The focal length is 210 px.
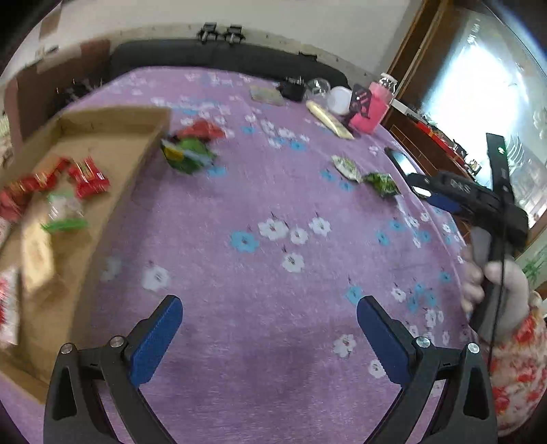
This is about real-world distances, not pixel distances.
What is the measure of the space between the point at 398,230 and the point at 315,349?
20.8 centimetres

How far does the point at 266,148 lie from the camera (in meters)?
0.266

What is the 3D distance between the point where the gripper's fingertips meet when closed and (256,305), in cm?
1.9

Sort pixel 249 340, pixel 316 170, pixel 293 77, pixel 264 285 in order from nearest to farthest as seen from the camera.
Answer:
pixel 249 340
pixel 264 285
pixel 316 170
pixel 293 77

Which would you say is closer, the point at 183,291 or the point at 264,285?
the point at 183,291

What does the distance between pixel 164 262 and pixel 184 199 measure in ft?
0.210

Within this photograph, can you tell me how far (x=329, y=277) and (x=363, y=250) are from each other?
61 mm

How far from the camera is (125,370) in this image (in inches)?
1.83

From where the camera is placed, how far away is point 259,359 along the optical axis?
11.7cm

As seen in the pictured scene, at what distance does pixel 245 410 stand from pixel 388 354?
88mm

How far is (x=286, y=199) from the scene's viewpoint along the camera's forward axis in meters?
0.216

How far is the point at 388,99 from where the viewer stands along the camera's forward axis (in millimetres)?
397

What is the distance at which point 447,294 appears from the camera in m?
0.205

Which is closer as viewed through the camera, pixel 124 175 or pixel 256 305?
pixel 256 305

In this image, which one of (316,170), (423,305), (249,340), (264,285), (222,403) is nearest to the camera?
(222,403)

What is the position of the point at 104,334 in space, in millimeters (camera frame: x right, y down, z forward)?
(-106, 63, 91)

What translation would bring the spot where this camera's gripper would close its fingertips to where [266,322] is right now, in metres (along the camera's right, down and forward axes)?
(-0.002, 0.024, 0.004)

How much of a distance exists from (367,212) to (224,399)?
252 mm

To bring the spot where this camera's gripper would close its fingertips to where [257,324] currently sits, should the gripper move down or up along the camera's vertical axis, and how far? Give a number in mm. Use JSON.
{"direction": "down", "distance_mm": 25}

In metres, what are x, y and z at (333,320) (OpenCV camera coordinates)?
(0.049, 0.066, 0.149)

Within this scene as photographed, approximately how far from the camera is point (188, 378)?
0.316ft

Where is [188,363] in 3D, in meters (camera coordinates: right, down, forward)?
(-0.049, 0.077, 0.103)

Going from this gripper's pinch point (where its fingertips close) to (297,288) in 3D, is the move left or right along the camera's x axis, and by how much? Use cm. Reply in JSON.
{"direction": "right", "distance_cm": 2.2}

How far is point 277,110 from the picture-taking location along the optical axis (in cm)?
37.7

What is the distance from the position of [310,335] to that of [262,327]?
0.036m

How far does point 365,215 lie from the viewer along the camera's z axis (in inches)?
9.67

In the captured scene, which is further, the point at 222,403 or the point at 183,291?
the point at 183,291
